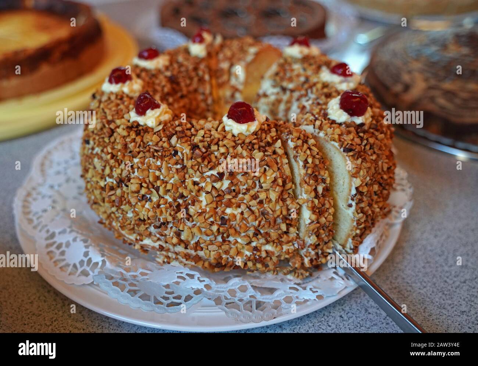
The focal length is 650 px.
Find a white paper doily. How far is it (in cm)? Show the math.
Location: (145, 277)
Edge pixels: (16, 219), (352, 289)
Span in pixels = √((352 - 16)² + (289 - 219)²) = 343 px
True span ≈ 25.9 cm
Distance from the camera = focal length × true span / span in pixels = 650 × 25.9 / 343 = 49.1 cm
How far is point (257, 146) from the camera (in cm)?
47.1
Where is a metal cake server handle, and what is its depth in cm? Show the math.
Location: (381, 297)
Edge pixels: (333, 251), (425, 332)
Span in pixels = √((425 - 333)² + (332 - 251)²) = 123 px
True span ≈ 8.6 cm
Distance from the camera = focal length × true span / span in pixels = 650 × 8.6 / 123 = 45.4 cm
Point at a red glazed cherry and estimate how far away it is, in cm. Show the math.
Location: (241, 112)
Edge pixels: (229, 110), (255, 115)
Span in pixels = √((255 - 229)² + (115 - 110)²) = 26 px
True span ≈ 2.0 cm
Distance from the camera = focal length × true span / span in pixels = 650 × 2.0 / 26 = 50.0 cm
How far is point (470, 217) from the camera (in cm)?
59.0
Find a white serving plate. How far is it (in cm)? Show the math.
Location: (196, 312)
Edge pixels: (49, 283), (388, 254)
Span in pixels = √((388 - 49)² + (283 - 254)²) = 340 px
True span ≈ 24.0 cm
Distance from the camera = focal length × true span / span in pixels = 650 × 24.0 / 340 = 45.9 cm
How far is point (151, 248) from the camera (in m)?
0.50
